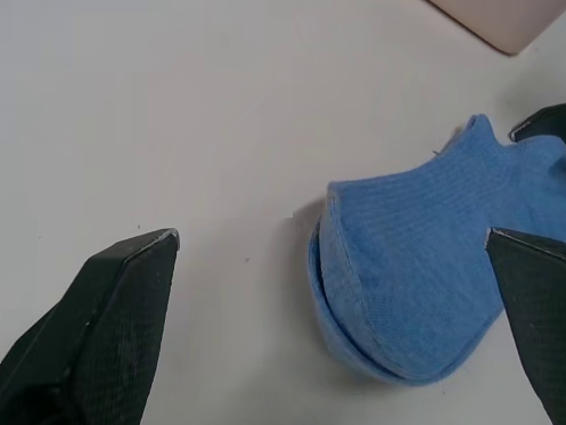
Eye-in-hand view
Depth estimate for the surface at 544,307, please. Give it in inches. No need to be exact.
3 in
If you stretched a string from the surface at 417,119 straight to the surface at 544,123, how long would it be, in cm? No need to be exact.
9 cm
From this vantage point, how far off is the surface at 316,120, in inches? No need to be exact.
9 in
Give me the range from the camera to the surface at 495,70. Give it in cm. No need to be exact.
37 cm
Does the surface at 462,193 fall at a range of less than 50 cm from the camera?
yes
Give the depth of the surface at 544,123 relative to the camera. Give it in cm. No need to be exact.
29 cm
